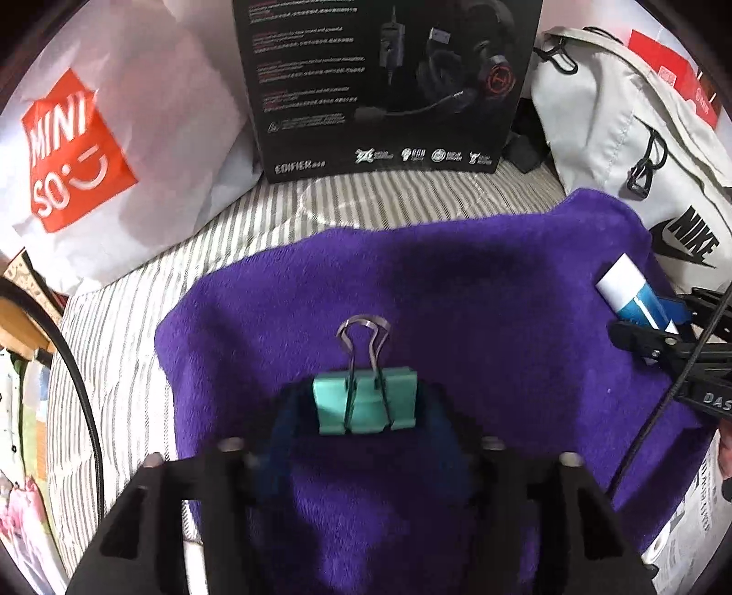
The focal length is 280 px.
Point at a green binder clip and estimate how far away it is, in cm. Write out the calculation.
Location: (364, 401)
Endpoints: (319, 375), (416, 373)
Apparent span = √((416 - 319)² + (375 - 373)²) = 97 px
True span ≈ 3.9 cm
Distance = focal length · true span / apparent span = 280 · 3.9 / 97 = 11.3 cm
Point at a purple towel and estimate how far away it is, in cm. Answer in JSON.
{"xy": [494, 308], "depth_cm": 14.5}
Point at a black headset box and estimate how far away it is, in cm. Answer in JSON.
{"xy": [354, 85], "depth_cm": 14.2}
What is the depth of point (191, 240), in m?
0.182
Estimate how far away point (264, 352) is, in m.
0.124
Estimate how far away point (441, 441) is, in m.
0.084
